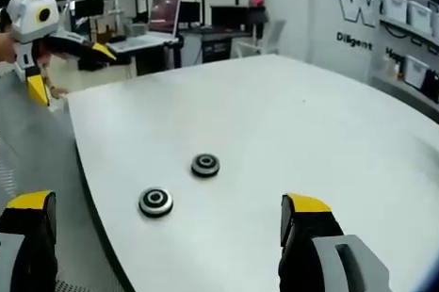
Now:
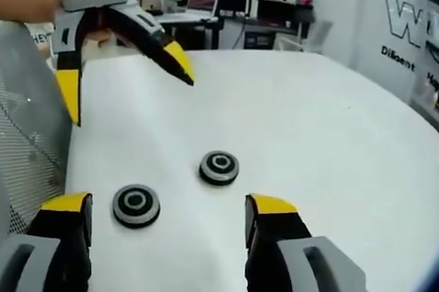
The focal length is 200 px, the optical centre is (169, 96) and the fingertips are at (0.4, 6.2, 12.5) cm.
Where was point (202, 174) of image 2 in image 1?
[193, 170]
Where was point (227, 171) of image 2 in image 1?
[211, 166]
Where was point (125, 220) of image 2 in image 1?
[149, 212]
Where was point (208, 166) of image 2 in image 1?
[197, 164]
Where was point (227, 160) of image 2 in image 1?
[210, 159]
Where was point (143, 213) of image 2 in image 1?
[162, 205]
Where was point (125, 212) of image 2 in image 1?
[149, 206]
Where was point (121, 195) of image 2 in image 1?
[145, 195]
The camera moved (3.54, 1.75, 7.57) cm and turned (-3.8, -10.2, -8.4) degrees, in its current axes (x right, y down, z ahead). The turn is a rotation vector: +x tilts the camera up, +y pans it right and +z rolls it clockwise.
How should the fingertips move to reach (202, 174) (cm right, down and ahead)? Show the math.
Same point in image 1: (193, 170)
Lens distortion: small
Corrected for the turn = (193, 170) rotated by (3.8, 10.2, 8.4) degrees = (219, 163)
Disparity in x = 219 - 202 = 17 px
Pixels from centre = 219 - 169 = 50 px
Depth = (focal length * move right - pixels from centre * move ahead) / disparity = (200 * 3.54 - 50 * 7.57) / 17 = (708 - 378.5) / 17 = 329.5 / 17 = 19.4 cm
Right of the camera ~ 3.4 cm
Down from the camera ~ 8.1 cm
Offset = (right, down, depth) - fingertips = (3.4, 8.1, 19.4) - (0.4, 6.2, 12.5) = (3.0, 1.9, 6.9) cm
If I closed now, would that point be between the fingertips? no
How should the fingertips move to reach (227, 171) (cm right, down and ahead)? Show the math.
Same point in image 1: (211, 166)
Lens distortion: too large to triangulate
Depth by eye ~ 19.0 cm
Right of the camera ~ 6.0 cm
Down from the camera ~ 7.8 cm
Offset = (right, down, depth) - fingertips = (6.0, 7.8, 19.0) - (0.4, 6.2, 12.5) = (5.6, 1.6, 6.5) cm
If I closed now, would that point be between the fingertips? no
